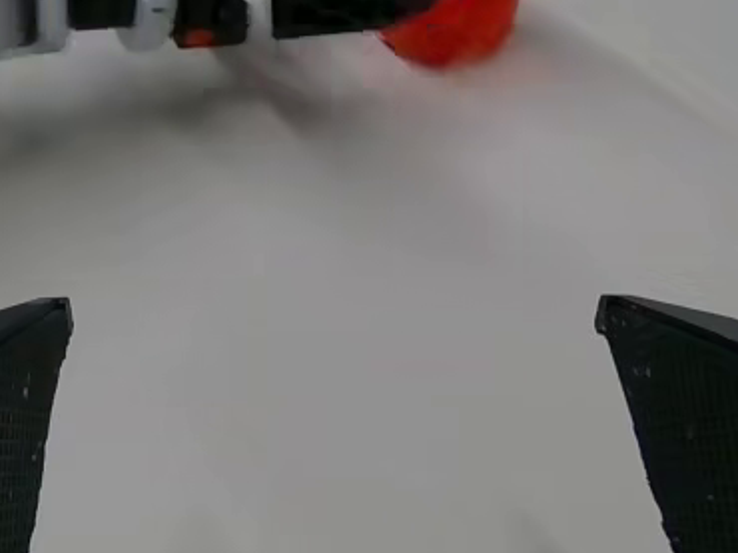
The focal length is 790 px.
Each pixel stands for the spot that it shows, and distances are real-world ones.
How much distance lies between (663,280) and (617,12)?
0.174 meters

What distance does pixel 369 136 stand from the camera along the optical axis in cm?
32.5

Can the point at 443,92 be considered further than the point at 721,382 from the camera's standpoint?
Yes

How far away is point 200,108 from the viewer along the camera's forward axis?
1.081 ft

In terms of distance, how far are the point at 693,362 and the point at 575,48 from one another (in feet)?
1.024

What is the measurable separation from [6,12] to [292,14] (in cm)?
9.9

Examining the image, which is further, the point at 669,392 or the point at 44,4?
the point at 44,4

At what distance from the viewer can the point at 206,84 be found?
34.0cm

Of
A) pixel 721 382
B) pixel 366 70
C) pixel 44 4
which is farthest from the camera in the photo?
pixel 366 70

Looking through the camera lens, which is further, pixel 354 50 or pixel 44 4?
pixel 354 50

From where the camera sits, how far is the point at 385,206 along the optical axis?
0.299m

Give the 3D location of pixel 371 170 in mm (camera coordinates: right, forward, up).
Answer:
(0, 312, 42)

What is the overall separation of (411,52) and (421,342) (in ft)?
0.507

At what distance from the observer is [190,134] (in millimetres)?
318

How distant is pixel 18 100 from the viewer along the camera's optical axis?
324 mm

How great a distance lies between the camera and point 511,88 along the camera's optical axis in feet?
1.153

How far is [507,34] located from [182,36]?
154 millimetres

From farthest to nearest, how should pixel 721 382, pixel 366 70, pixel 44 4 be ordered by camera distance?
pixel 366 70 > pixel 44 4 > pixel 721 382

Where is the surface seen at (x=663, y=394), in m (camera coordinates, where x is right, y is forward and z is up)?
(0.033, 0.095, -0.013)

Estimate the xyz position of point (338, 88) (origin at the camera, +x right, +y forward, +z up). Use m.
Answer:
(-0.014, 0.345, 0.083)

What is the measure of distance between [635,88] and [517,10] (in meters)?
0.074

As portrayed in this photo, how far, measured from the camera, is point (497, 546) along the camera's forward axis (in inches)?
8.19

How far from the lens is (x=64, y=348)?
9.6 cm
